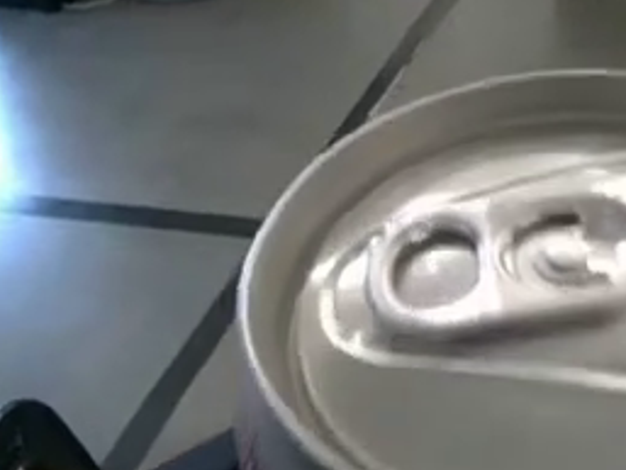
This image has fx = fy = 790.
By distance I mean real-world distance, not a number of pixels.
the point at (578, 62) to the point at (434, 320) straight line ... 231 centimeters
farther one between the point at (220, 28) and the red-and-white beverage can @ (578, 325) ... the point at (220, 28)
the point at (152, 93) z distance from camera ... 258 centimeters
